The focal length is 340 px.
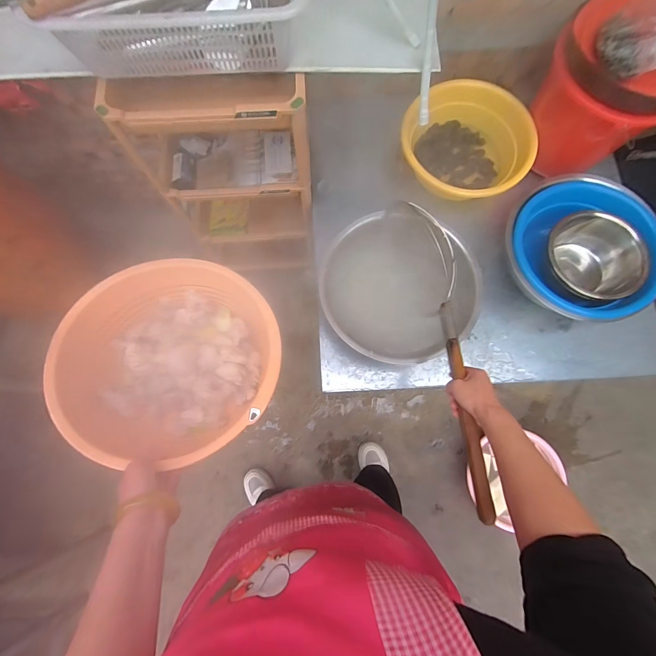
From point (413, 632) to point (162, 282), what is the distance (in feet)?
2.109

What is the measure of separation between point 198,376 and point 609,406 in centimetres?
161.9

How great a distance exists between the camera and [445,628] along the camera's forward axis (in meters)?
0.210

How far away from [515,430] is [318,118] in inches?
32.80

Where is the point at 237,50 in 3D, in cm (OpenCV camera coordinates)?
(-16.1, -49.4, 59.8)

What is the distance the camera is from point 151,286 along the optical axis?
641 millimetres

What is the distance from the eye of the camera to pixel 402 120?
0.898m

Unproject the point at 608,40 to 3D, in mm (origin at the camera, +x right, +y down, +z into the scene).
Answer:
(593, -610, 714)

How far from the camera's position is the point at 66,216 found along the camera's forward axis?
141.8cm

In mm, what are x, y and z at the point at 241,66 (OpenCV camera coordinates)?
(-163, -489, 629)

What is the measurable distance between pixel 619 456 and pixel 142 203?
2254 millimetres

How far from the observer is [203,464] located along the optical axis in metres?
1.347

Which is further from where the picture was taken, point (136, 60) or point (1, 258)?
point (1, 258)

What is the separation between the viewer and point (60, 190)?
4.434ft

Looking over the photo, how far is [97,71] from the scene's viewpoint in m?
0.609

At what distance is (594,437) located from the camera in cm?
135.6

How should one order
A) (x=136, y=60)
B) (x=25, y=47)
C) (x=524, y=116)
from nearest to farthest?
(x=136, y=60), (x=25, y=47), (x=524, y=116)

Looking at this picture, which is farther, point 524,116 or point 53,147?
point 53,147

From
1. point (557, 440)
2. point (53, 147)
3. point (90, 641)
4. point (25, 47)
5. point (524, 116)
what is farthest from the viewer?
point (557, 440)

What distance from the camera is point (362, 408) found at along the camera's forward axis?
4.580 ft

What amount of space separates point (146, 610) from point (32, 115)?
4.434ft

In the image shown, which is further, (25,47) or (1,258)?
(1,258)

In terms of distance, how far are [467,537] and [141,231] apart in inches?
77.26
